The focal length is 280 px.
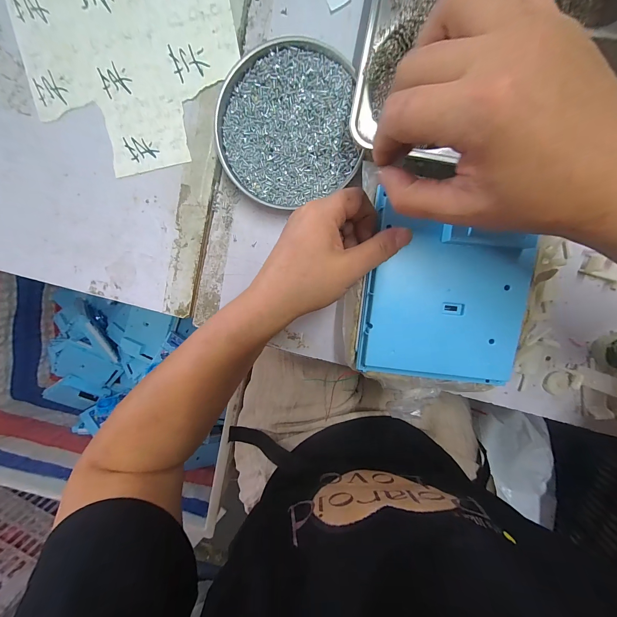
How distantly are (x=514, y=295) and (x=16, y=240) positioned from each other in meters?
0.49

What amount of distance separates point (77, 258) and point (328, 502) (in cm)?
34.2

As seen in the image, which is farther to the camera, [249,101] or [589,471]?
[589,471]

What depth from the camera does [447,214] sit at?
15.0cm

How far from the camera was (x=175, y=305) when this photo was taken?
297 millimetres

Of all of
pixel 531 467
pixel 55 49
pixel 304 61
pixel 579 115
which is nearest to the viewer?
pixel 579 115

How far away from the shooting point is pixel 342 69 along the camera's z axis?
242 mm

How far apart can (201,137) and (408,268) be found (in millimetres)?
230

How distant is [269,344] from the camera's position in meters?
0.30

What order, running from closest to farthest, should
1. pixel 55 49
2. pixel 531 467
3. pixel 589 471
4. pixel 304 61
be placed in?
pixel 304 61
pixel 55 49
pixel 531 467
pixel 589 471

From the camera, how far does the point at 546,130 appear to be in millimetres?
108

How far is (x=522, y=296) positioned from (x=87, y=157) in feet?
1.40

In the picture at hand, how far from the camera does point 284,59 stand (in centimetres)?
24.6

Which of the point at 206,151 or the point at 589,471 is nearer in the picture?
the point at 206,151

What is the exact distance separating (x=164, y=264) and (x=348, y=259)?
200 millimetres

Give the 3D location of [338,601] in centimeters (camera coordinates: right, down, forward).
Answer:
(1.6, 15.5, 14.9)

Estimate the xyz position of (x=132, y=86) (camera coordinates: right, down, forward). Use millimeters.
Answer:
(-169, -213, 269)

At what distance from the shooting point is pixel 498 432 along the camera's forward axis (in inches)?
24.58

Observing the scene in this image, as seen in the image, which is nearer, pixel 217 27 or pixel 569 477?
pixel 217 27

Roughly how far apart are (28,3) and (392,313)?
1.462ft

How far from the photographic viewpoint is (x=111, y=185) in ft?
0.94

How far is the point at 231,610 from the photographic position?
15.5 cm

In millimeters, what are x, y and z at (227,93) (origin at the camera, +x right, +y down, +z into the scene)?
(-73, -193, 253)
